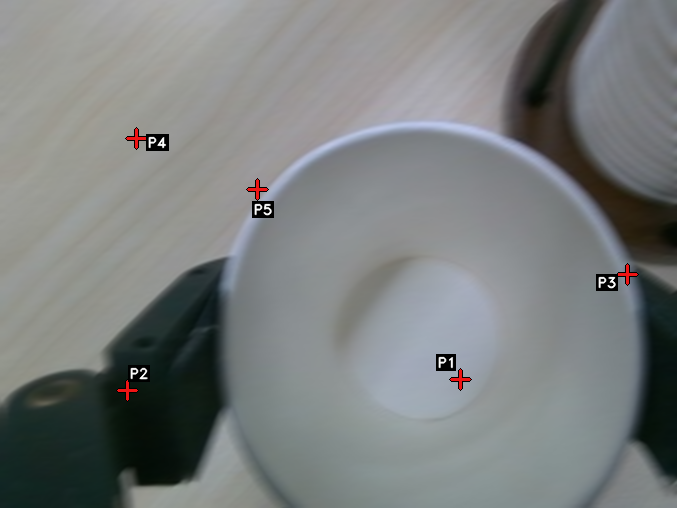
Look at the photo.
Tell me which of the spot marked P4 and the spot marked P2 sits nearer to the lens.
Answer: Depth-wise, of the spot marked P4 and the spot marked P2, the nearer is the spot marked P2.
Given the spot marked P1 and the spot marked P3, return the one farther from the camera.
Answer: Given the spot marked P1 and the spot marked P3, the farther one from the lens is the spot marked P1.
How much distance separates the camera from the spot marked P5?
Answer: The spot marked P5 lies at roughly 174 millimetres from the camera.
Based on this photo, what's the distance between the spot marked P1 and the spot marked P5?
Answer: A straight line from the spot marked P1 to the spot marked P5 would be 105 millimetres long.
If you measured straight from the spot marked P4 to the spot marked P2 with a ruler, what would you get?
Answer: A string stretched from the spot marked P4 to the spot marked P2 would measure 145 millimetres.
